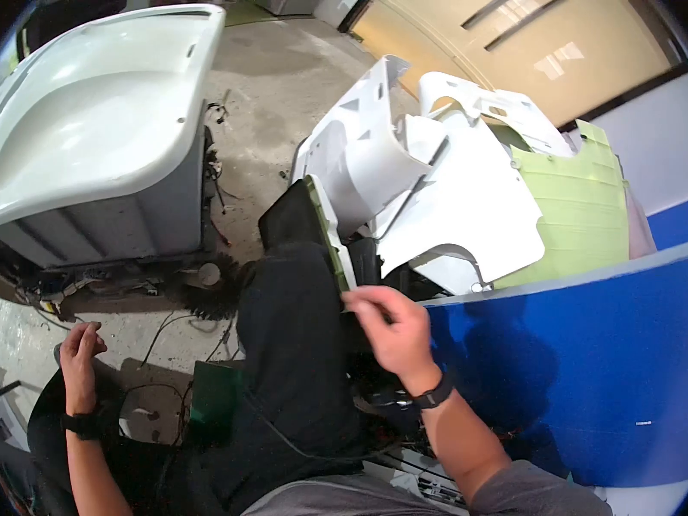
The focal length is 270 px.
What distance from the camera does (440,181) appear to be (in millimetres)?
527

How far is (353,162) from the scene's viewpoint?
0.557 m

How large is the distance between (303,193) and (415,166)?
11.55 inches

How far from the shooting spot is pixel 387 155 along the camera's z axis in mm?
479

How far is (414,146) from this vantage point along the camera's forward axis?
1.904ft

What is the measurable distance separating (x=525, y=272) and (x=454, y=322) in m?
0.186

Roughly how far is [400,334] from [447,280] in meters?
0.392

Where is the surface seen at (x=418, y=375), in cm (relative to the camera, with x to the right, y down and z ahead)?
(8.5, 13.2, 27.2)

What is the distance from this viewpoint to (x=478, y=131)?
0.478 metres

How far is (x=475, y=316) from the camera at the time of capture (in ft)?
1.517

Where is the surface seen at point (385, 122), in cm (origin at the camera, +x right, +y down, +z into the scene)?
(8.1, -27.0, 47.7)

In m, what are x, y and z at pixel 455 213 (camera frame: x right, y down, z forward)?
(0.216, -0.088, 0.479)

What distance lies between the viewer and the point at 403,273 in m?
0.621

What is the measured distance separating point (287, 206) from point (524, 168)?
1.875ft

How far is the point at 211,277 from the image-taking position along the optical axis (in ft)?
2.026

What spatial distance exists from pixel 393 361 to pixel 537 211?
1.166ft

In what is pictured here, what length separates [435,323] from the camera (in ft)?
1.882
